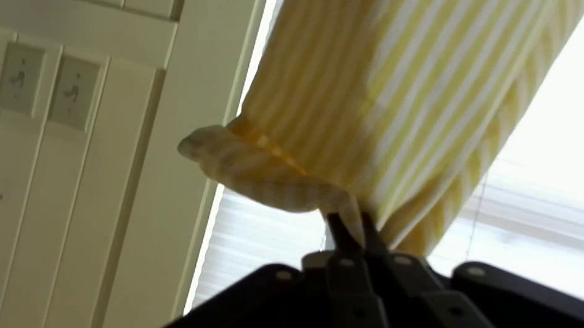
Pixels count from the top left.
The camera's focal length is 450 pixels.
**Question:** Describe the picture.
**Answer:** A black gripper holds a yellow and white striped cloth in front of a bright window with blinds, beside cream panelling with hooks.

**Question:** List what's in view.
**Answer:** Striped cloth, black gripper, cream panelling, hooks, window blinds

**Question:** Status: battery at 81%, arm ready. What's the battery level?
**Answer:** 81%

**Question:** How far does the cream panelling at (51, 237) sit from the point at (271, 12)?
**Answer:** around 54.4 cm

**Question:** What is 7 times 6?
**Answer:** Seven times six is 42.

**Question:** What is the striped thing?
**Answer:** A yellow and white cloth

